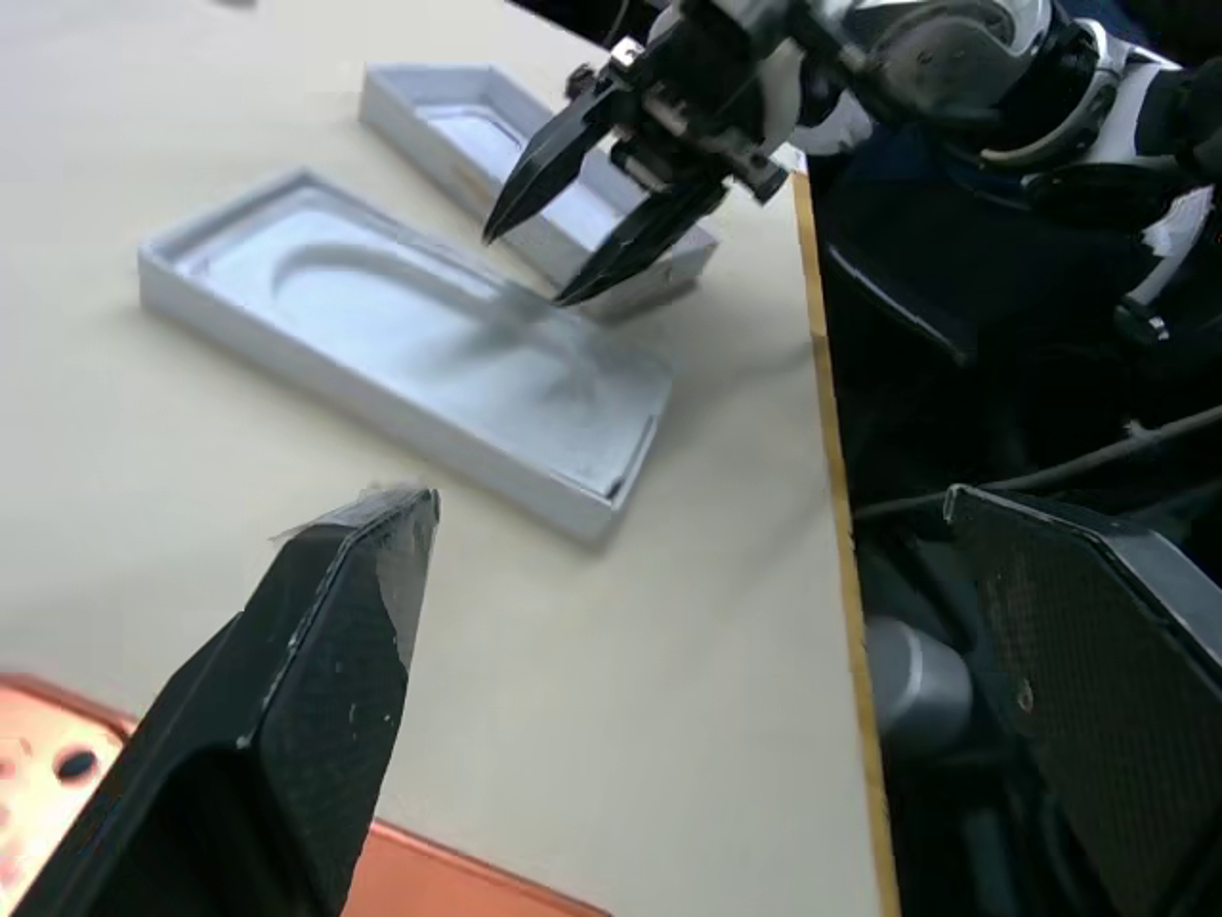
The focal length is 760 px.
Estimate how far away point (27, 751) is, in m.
0.138
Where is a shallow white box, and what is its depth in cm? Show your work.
Pixel: (503, 386)
Endpoints: (194, 221), (642, 461)
Apparent size = √((642 − 194)² + (461 − 221)²) = 508 px
Actual size ≈ 16.7 cm
Distance from the camera = focal length × actual size ÷ apparent size = 760 × 16.7 ÷ 508 = 25.0 cm
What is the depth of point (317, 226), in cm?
27.7
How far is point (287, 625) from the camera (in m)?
0.063
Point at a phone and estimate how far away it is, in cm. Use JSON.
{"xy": [62, 740], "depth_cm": 14.1}
